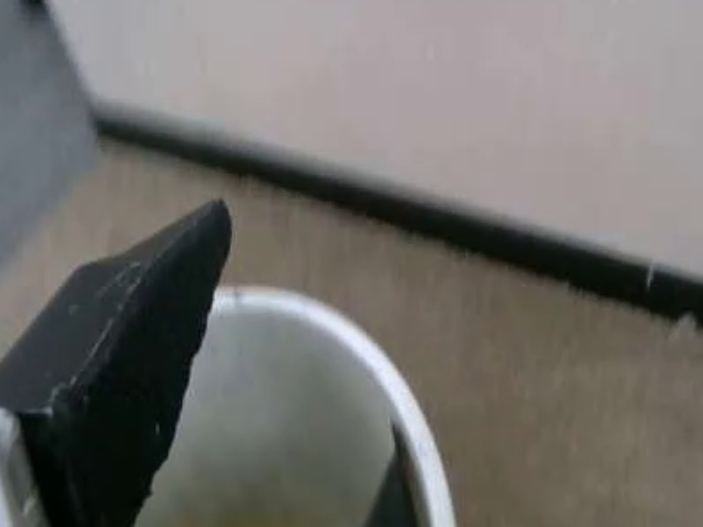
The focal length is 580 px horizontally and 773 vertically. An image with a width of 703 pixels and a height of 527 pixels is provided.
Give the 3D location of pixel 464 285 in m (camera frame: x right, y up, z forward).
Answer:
(0.135, -0.019, 0.675)

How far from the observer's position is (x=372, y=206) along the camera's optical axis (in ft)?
2.378

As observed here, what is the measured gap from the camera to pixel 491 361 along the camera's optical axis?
2.031 ft

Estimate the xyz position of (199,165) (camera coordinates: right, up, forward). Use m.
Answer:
(-0.215, 0.107, 0.841)

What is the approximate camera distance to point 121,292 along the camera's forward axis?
0.090 metres

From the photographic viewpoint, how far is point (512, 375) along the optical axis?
0.606 m

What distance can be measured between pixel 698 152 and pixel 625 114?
0.069m

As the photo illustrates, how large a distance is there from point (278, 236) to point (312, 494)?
0.370 m

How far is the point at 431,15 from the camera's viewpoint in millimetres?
529

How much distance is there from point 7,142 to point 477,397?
80.3 cm

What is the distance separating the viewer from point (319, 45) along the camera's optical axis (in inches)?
24.35

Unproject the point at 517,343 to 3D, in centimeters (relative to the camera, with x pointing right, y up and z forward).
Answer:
(18.4, -6.6, 62.2)

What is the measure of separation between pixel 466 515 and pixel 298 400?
240 mm

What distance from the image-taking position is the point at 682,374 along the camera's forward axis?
0.567 meters

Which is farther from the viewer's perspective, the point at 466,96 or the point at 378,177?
the point at 378,177

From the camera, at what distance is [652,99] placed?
18.44 inches

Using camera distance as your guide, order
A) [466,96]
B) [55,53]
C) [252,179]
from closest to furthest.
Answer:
1. [466,96]
2. [252,179]
3. [55,53]

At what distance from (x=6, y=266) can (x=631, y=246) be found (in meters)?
0.786

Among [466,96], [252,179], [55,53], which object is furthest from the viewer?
[55,53]

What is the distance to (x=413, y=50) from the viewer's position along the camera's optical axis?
564mm

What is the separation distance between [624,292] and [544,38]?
25.1cm

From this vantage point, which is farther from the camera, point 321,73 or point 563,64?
point 321,73

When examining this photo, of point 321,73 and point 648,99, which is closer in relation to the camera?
point 648,99
